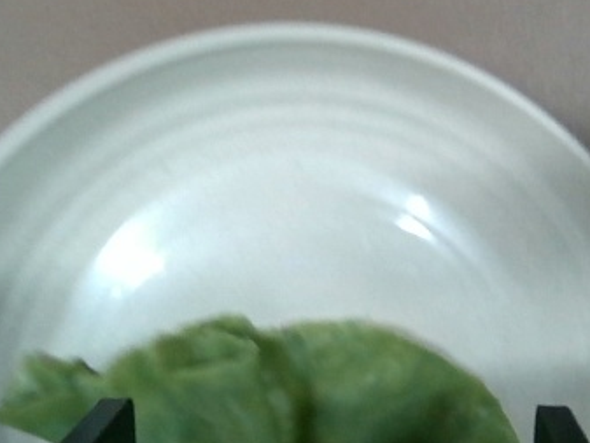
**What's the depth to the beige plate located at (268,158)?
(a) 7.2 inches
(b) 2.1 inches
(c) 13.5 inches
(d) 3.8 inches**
(a)

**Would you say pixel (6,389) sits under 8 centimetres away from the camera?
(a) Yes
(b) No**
(b)

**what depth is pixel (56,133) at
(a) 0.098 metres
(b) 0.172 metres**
(b)

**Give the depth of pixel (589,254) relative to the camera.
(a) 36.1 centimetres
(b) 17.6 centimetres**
(b)

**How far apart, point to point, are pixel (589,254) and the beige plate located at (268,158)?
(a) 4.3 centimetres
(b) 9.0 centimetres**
(b)

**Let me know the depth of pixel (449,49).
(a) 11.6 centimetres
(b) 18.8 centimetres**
(b)

